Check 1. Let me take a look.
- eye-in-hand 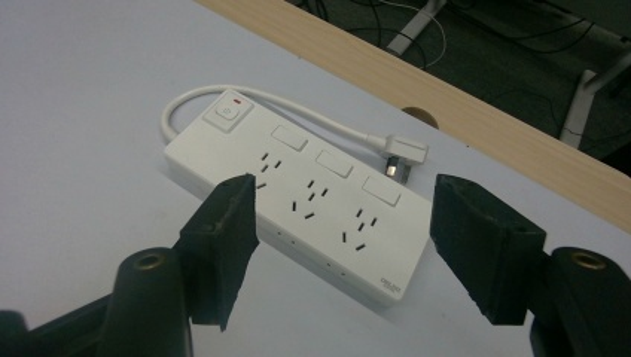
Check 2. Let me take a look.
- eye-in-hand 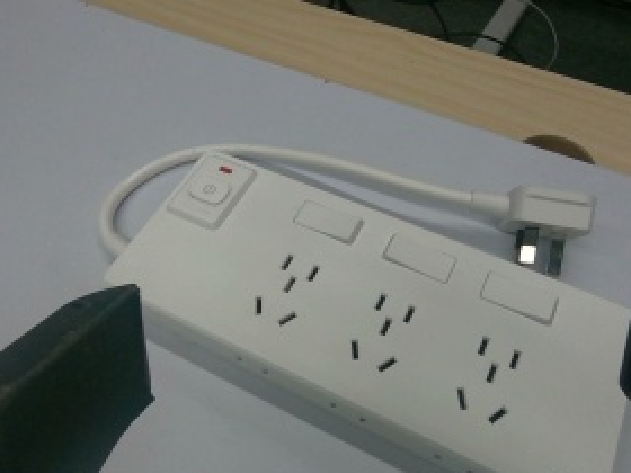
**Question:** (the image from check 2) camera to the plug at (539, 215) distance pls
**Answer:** about 0.212 m

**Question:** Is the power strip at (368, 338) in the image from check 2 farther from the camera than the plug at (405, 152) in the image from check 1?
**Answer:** no

